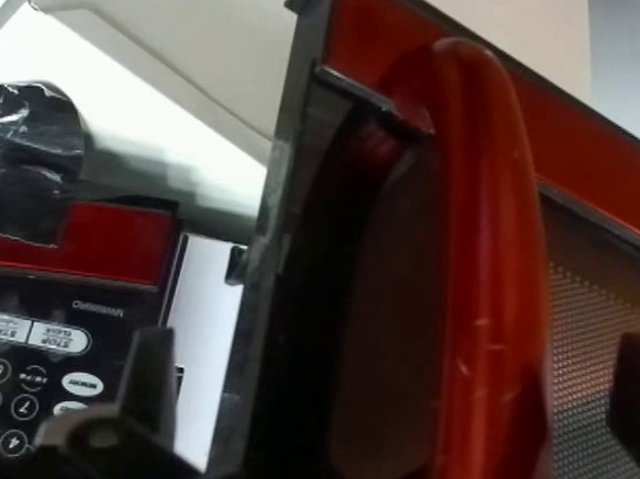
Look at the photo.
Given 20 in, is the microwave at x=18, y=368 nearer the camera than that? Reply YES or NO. YES
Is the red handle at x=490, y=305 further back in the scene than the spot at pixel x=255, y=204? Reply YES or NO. NO
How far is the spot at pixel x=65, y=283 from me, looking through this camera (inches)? Approx. 13.6 in
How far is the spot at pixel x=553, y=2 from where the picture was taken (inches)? Approx. 29.6 in
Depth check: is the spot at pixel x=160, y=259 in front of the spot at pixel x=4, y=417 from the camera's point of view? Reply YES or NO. NO
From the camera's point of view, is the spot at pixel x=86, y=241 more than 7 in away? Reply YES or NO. YES
